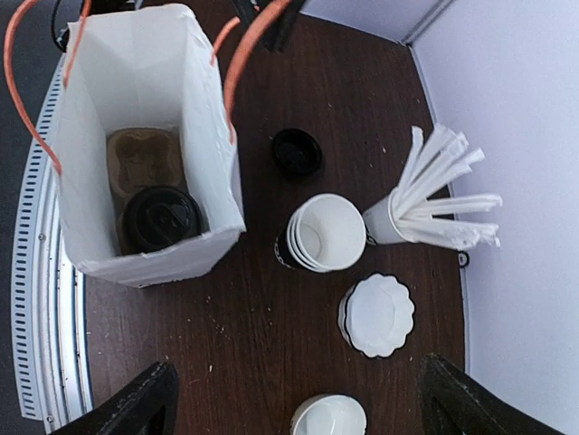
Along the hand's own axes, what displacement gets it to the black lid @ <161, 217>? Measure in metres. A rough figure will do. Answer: left by 0.14 metres / down by 0.04 metres / forward by 0.21 metres
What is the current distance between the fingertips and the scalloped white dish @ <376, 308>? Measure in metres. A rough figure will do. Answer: around 0.44 metres
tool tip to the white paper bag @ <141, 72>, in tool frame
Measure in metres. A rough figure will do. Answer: left by 0.17 metres / up by 0.12 metres / forward by 0.25 metres
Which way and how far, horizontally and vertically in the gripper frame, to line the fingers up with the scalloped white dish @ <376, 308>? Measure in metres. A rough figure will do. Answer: right by 0.14 metres / down by 0.26 metres
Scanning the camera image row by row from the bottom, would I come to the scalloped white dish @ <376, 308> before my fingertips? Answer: no
